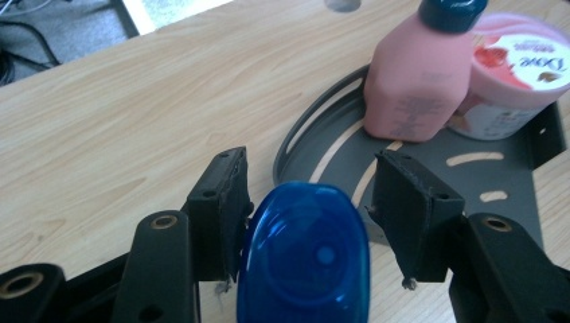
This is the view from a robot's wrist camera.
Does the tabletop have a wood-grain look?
Yes, the tabletop has a light wood-grain surface.
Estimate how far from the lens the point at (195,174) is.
roughly 10.5 inches
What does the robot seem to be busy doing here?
Gripping a shiny blue object
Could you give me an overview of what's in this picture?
A black two-fingered gripper is closed around a glossy blue object above a light wooden table. Behind it, a dark slotted tray holds a pink bottle with a dark blue cap and a pink-and-white Dove tub. Some dark cables and a grey floor show in the upper left corner.
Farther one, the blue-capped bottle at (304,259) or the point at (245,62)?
the point at (245,62)
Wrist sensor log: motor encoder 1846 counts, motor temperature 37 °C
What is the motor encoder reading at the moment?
The motor encoder reads 1846 counts.
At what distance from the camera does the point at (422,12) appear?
roughly 7.6 inches
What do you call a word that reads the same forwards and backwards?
A palindrome
